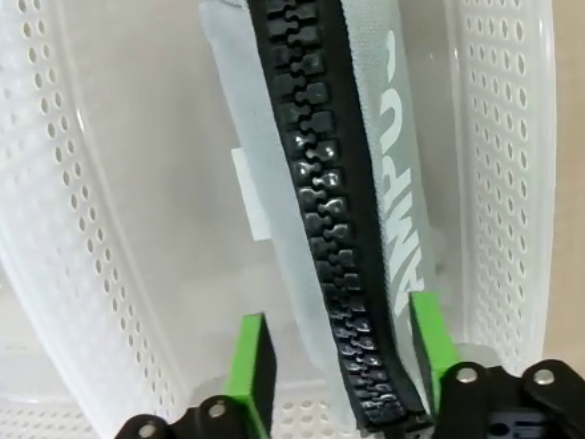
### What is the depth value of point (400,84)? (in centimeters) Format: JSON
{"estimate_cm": 14.3}

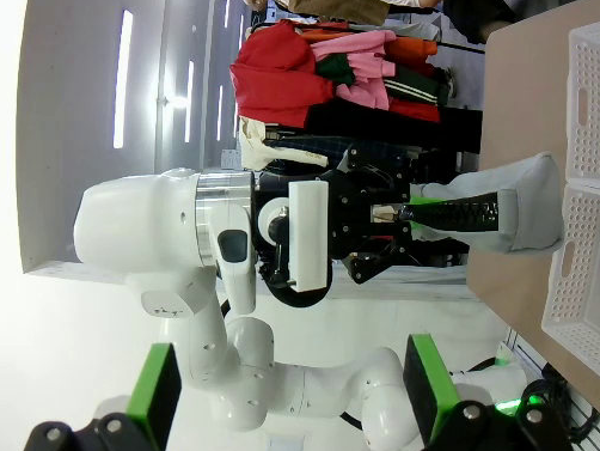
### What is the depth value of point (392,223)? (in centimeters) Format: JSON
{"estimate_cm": 38.9}

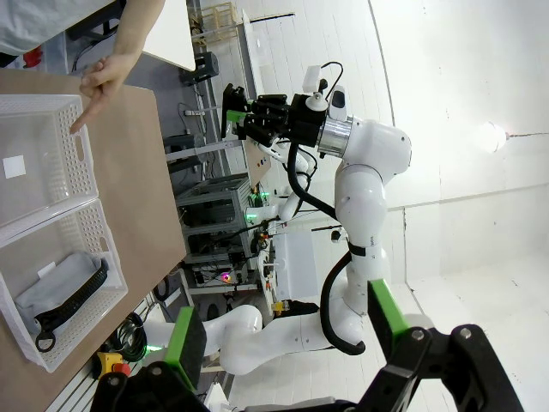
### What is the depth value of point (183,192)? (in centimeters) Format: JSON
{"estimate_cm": 306.3}

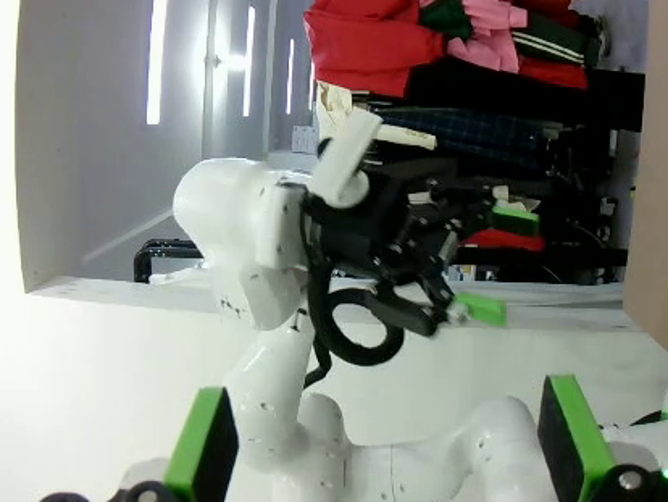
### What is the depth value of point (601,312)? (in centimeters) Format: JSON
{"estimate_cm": 202.5}

